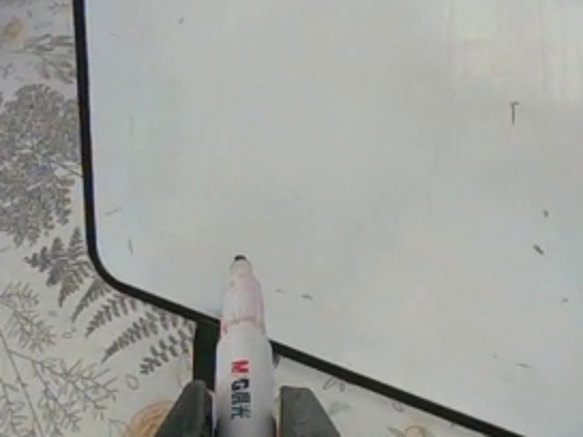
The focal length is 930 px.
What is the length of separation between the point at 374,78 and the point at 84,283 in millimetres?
211

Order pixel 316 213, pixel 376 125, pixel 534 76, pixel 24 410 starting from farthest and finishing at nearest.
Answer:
pixel 24 410
pixel 316 213
pixel 376 125
pixel 534 76

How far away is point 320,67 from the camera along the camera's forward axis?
0.336 meters

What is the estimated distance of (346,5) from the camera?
32.4cm

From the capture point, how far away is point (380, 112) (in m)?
0.330

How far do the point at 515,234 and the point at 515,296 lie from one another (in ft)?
0.078

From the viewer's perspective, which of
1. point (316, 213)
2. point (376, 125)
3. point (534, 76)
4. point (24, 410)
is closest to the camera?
point (534, 76)

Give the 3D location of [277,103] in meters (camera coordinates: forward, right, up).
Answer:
(0.351, -0.006, 0.042)

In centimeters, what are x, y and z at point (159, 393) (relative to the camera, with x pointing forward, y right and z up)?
(42.4, -6.1, -8.1)

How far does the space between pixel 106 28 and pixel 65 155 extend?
155mm

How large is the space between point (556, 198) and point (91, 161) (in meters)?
0.206

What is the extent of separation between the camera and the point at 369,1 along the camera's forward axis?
0.319 m

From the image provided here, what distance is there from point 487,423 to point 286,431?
0.248m

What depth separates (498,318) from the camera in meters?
0.334

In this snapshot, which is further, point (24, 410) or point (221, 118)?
point (24, 410)

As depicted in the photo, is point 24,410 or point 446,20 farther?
point 24,410

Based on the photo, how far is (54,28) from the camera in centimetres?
58.3

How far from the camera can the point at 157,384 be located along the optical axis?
42.7 centimetres

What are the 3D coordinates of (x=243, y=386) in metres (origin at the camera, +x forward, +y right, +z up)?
(0.143, -0.008, -0.026)

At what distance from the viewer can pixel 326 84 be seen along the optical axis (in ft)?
1.109

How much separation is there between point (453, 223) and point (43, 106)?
0.304 metres

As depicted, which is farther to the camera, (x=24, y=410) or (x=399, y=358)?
(x=24, y=410)

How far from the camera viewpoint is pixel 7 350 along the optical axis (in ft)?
1.495
